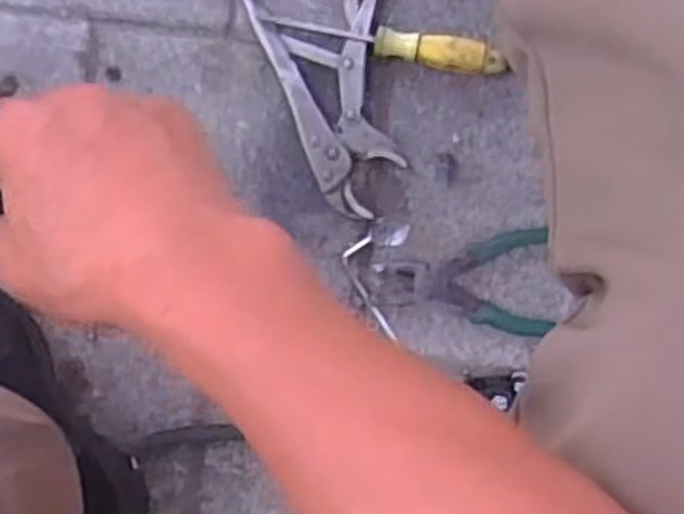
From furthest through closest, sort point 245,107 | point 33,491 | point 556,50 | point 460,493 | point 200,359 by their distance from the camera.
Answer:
point 245,107, point 33,491, point 556,50, point 200,359, point 460,493

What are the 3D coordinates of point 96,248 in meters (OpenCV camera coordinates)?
(-0.088, -0.003, 0.326)

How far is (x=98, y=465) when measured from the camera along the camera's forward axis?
2.395 feet

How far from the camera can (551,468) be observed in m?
0.276

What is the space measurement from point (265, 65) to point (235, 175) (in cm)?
9.3

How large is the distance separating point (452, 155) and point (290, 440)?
0.456m

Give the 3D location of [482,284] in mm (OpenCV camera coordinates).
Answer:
(114, 22, 720)

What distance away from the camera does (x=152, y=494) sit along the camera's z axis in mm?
796

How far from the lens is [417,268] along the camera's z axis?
717 millimetres

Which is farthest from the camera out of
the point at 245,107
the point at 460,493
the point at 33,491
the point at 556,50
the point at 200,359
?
the point at 245,107

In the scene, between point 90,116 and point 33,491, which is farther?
point 33,491

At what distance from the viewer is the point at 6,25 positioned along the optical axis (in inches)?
30.09

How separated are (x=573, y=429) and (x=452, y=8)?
465 mm

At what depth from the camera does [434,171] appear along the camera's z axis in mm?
716

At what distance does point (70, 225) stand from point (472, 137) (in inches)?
17.20

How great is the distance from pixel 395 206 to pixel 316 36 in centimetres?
15.0

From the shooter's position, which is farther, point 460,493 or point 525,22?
point 525,22

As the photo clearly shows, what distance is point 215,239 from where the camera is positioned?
319 millimetres

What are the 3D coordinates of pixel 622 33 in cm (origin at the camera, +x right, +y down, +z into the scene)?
(14.1, -11.2, 44.3)

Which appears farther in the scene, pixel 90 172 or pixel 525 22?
pixel 525 22

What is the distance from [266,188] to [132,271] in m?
0.427

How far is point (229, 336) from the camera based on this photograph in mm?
303

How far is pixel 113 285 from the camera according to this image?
32.4 cm
